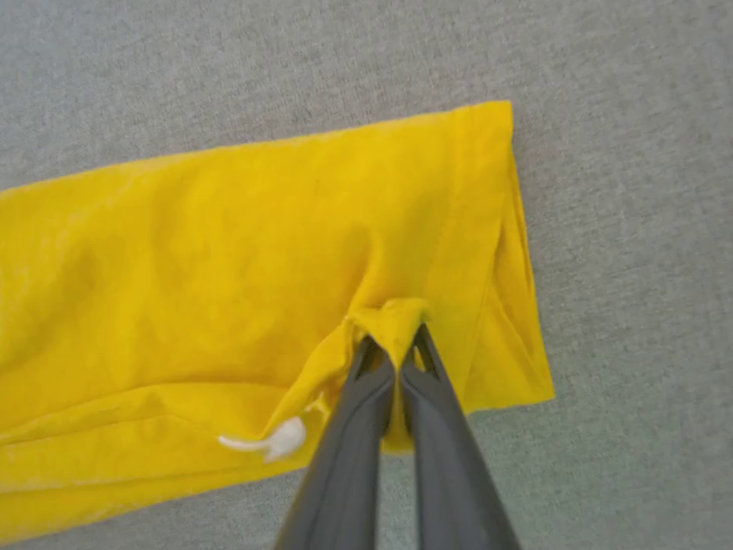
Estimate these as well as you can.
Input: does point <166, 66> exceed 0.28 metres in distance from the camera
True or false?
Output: False
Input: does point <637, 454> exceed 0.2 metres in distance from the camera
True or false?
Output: False
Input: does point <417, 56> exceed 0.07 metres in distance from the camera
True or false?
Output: True
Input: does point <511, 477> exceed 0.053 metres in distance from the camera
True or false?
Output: True
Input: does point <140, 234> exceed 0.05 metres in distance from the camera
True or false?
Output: True
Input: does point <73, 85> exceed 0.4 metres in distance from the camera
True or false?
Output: False
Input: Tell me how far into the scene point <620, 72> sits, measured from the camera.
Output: 0.106 metres
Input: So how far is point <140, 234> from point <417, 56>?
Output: 0.103 metres
